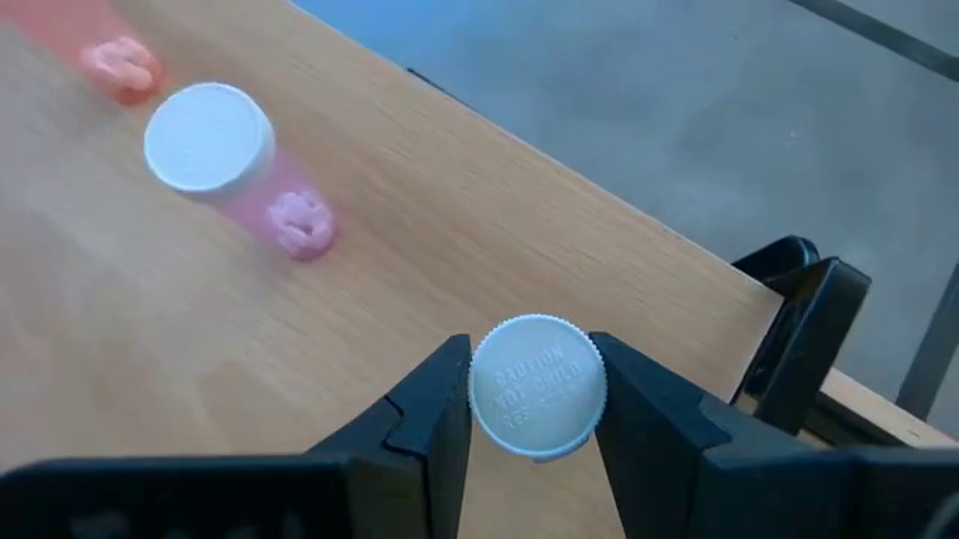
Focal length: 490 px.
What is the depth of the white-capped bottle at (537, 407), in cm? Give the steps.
Actual span ~ 2.7 cm
Edges: (537, 315), (537, 461)
Span in the image = 461 - 315 = 146 px
Depth = focal length * actual span / span in the image = 490 * 2.7 / 146 = 9.1 cm
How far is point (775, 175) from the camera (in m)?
1.244
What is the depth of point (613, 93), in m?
1.291
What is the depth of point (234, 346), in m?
0.155
